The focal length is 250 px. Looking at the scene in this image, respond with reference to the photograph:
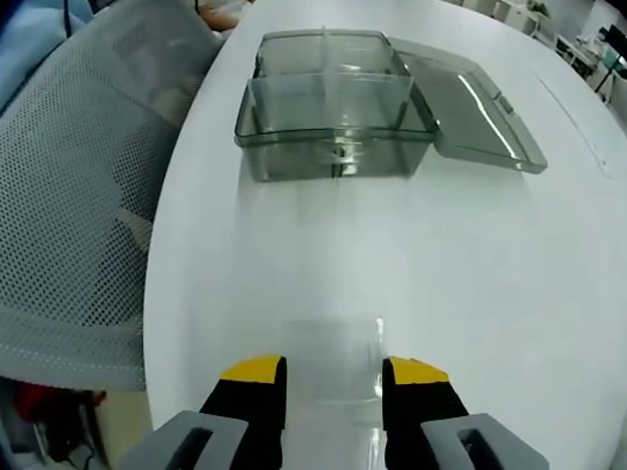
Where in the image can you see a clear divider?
(334,402)

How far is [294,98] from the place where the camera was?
0.522ft

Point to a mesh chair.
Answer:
(61, 205)

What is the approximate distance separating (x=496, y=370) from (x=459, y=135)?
165mm

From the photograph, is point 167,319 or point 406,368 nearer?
point 406,368

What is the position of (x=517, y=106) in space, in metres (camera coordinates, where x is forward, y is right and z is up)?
(0.218, 0.262, 0.176)

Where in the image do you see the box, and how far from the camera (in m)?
(333,121), 0.185 m

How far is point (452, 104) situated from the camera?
0.169 metres

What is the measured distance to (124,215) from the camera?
16.2 centimetres

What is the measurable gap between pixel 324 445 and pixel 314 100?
21.9 cm

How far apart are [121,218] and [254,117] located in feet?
0.427

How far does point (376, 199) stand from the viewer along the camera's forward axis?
0.162 meters

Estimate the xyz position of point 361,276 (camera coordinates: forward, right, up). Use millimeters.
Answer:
(142, 27, -24)

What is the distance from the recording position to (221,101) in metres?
0.216

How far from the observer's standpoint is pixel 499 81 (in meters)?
0.243

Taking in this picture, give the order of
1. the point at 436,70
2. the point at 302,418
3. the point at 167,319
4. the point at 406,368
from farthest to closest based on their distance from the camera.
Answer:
the point at 436,70
the point at 167,319
the point at 302,418
the point at 406,368

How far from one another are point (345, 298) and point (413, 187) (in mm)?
91

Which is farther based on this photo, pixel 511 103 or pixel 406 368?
pixel 511 103

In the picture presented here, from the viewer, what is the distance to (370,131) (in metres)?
0.126

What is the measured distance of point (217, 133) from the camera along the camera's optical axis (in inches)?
7.73
